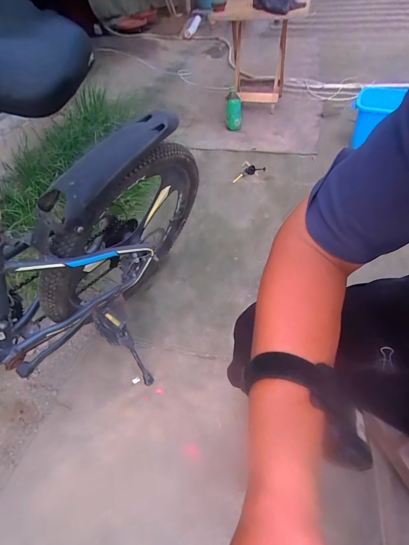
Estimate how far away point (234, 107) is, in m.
1.567
